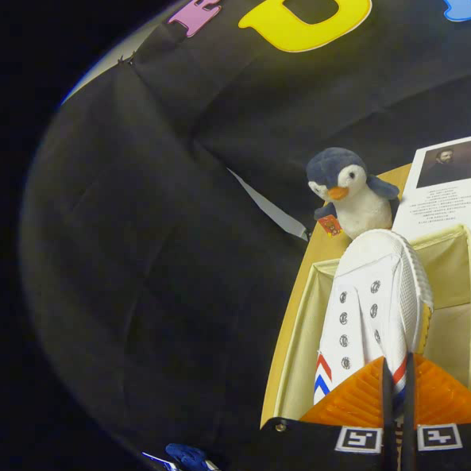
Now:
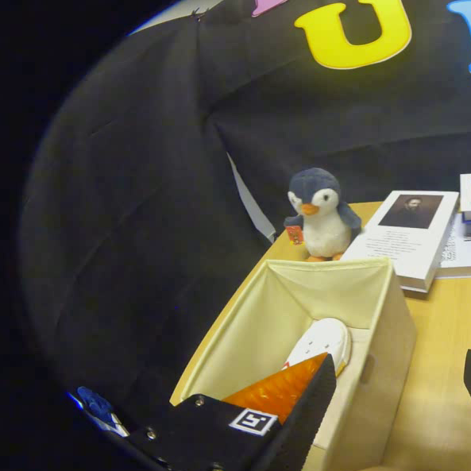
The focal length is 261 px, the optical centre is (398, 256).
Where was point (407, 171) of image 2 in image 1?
[423, 126]
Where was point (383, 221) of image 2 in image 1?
[420, 182]
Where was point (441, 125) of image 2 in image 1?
[439, 74]
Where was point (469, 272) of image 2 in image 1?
out of view
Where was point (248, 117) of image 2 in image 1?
[234, 125]
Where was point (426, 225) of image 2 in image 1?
[470, 175]
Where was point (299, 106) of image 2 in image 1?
[282, 97]
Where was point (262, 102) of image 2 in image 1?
[243, 107]
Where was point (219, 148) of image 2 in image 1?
[218, 165]
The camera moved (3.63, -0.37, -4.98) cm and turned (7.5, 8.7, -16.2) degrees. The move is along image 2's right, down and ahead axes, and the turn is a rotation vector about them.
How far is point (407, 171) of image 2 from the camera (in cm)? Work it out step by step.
In image 1: (423, 126)
Lens distortion: too large to triangulate
Estimated depth ~ 73.0 cm
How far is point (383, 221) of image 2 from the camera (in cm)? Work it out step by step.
In image 1: (420, 182)
Lens distortion: too large to triangulate
Estimated depth ~ 53.9 cm
